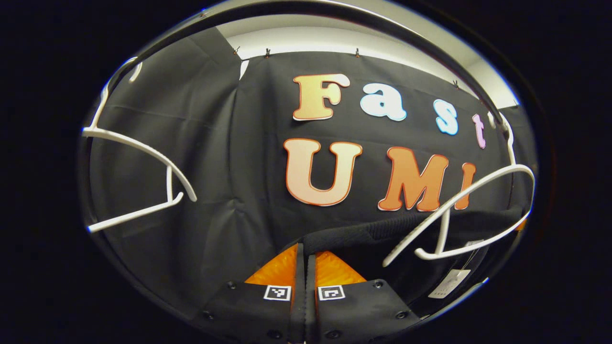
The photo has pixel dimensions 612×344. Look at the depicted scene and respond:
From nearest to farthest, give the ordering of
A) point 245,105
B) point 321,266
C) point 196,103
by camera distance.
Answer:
point 321,266 < point 196,103 < point 245,105

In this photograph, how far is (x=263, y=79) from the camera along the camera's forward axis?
0.701 metres

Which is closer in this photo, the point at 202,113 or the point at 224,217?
the point at 202,113

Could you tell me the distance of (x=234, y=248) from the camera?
66.3cm

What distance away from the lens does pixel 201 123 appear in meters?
0.493

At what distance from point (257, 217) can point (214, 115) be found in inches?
24.65

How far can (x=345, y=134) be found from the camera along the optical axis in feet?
2.093

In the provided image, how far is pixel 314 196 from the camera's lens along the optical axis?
682 millimetres

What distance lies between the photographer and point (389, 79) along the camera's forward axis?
597mm

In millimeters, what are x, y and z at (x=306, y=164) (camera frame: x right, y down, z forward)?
(2, -54, 681)

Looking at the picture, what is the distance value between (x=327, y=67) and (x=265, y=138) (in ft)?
1.903

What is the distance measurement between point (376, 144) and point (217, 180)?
740 mm

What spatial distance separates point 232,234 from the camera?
672 millimetres

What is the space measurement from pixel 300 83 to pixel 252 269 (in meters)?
1.252

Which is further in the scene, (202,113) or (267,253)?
(267,253)

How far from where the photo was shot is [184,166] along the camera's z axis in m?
0.444

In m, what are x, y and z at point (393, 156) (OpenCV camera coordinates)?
(0.385, -0.089, 0.591)
